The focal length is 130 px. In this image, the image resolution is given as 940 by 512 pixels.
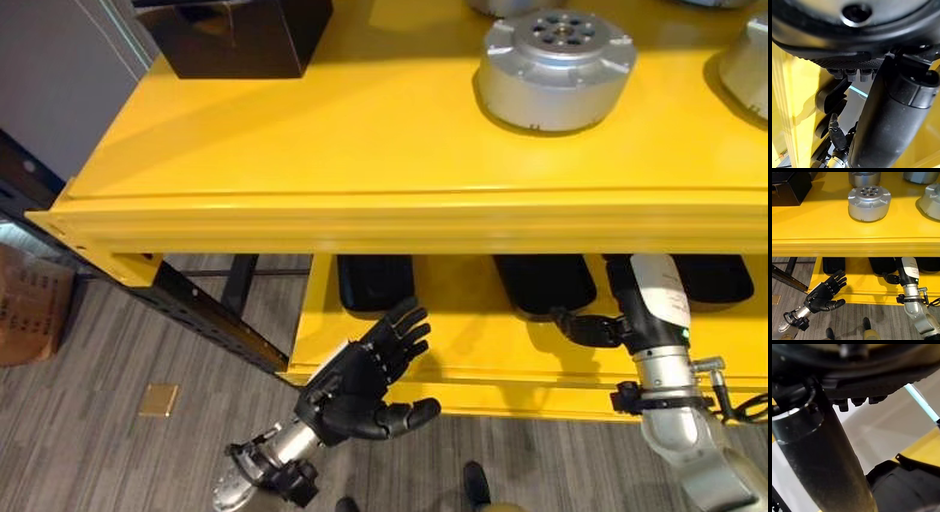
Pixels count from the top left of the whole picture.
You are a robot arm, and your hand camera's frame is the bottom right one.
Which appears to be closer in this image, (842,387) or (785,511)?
(842,387)

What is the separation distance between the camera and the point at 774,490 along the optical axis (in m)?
0.633

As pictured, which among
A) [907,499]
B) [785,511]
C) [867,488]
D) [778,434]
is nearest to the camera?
[778,434]

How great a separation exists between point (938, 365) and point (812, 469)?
78 mm

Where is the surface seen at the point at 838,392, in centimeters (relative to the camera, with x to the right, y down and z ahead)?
(-0.9, -1.9, 6.7)

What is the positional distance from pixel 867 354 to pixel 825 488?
0.199 ft

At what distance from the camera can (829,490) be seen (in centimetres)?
6.0

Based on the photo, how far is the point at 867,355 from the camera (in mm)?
51

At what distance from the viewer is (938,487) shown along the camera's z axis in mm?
192

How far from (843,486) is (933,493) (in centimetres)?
18.7

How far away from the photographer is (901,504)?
214 millimetres

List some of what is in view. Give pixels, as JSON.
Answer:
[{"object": "black tray", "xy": [911, 493]}]

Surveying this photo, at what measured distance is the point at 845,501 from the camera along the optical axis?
6.5cm

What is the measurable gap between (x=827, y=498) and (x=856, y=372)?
0.199 ft

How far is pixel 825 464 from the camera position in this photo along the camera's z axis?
0.180 ft

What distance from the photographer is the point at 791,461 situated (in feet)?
0.177

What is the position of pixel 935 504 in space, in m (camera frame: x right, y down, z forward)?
(0.106, 0.102, 0.180)
